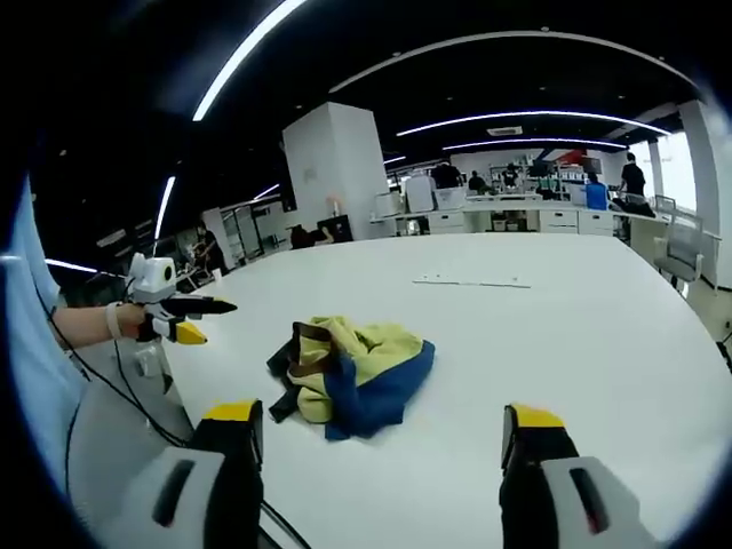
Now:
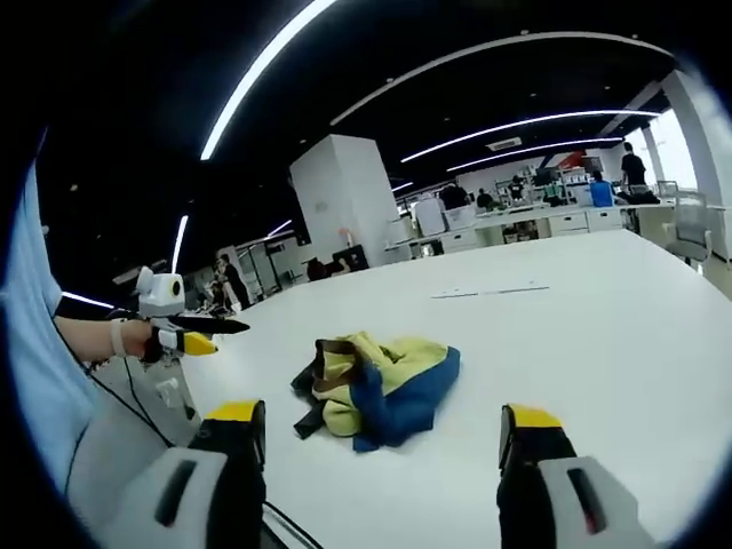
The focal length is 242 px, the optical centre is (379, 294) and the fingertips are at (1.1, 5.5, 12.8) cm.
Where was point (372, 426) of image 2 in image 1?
[343, 415]
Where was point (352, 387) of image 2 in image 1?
[327, 376]
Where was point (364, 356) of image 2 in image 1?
[339, 346]
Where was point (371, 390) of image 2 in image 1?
[345, 380]
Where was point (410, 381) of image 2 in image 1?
[383, 373]
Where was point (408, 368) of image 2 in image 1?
[383, 360]
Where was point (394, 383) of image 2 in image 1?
[367, 374]
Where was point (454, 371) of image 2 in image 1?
[428, 364]
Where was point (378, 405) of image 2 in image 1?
[350, 396]
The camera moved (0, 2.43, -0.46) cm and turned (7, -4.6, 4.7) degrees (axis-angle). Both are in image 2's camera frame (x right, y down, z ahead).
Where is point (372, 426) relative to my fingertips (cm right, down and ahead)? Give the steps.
Same point in image 1: (343, 415)
Lens distortion: significant, but it mostly cancels in the depth
With the camera's turn undone = (343, 415) rotated by (-7, 4.6, -4.7) degrees = (373, 455)
Parallax in y = 455 − 426 = 29 px
Pixels from centre = 455 − 294 = 161 px
Depth = (focal length × move down − pixels from centre × move ahead) / parallax = (242 × 2.43 − 161 × (-0.46)) / 29 = (588.06 − (-74.06)) / 29 = 662.12 / 29 = 22.8 cm
Right of the camera ≈ -0.8 cm
Down from the camera ≈ 13.9 cm
Offset = (right, down, depth) − fingertips = (-0.8, 13.9, 22.8) − (1.1, 5.5, 12.8) = (-1.9, 8.4, 10.0) cm
Is that point where the fingertips would close? no
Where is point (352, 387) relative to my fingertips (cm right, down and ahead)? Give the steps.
Same point in image 1: (327, 376)
Lens distortion: small
With the camera's turn undone = (327, 376) rotated by (-7, 4.6, -4.7) degrees = (353, 413)
Parallax in y = 413 − 387 = 26 px
Pixels from centre = 413 − 294 = 119 px
Depth = (focal length × move down − pixels from centre × move ahead) / parallax = (242 × 2.43 − 119 × (-0.46)) / 26 = (588.06 − (-54.74)) / 26 = 642.8 / 26 = 24.7 cm
Right of the camera ≈ -2.9 cm
Down from the camera ≈ 10.0 cm
Offset = (right, down, depth) − fingertips = (-2.9, 10.0, 24.7) − (1.1, 5.5, 12.8) = (-4.0, 4.5, 11.9) cm
Is that point where the fingertips would close? no
